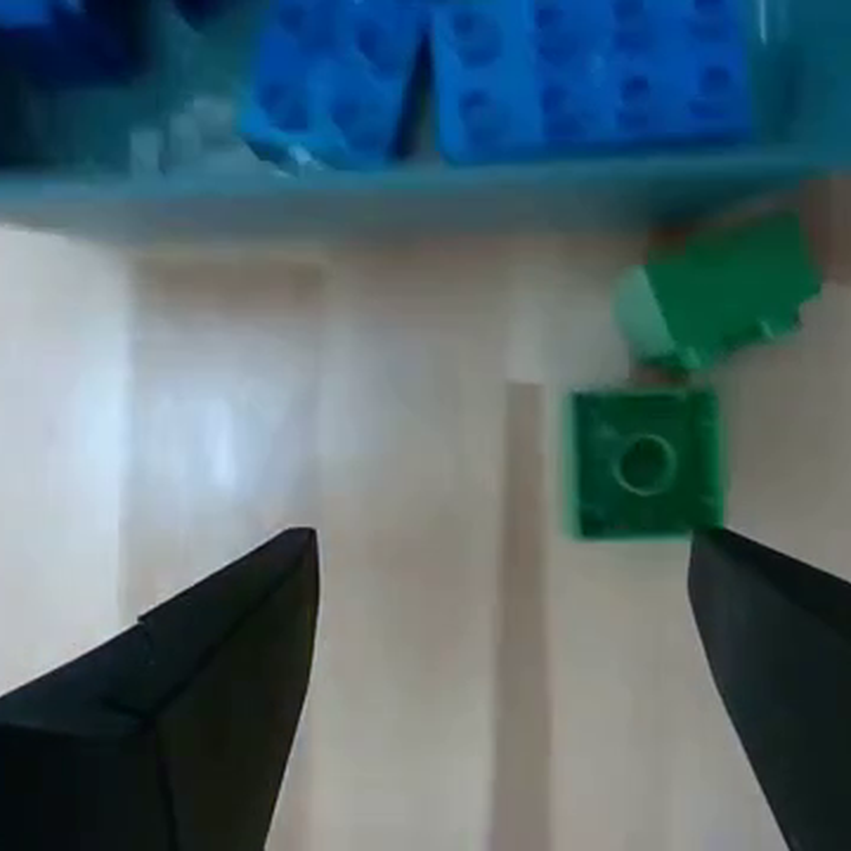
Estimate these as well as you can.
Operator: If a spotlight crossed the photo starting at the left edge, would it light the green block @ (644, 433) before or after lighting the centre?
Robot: after
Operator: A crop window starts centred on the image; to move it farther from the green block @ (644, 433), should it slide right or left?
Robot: left
